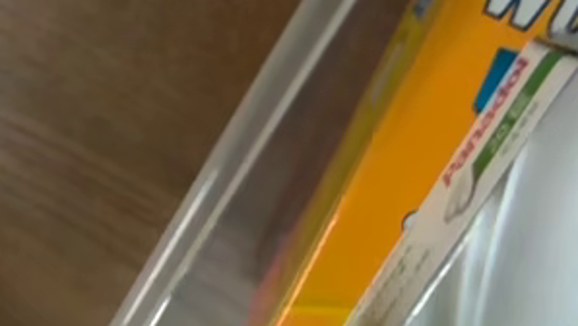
farther object (pixel (x=514, y=276) | pixel (x=161, y=51))	pixel (x=161, y=51)
pixel (x=202, y=41) distance from lens (centimeters)	18.9
distance from camera to pixel (x=214, y=57) (centimeters)	19.0
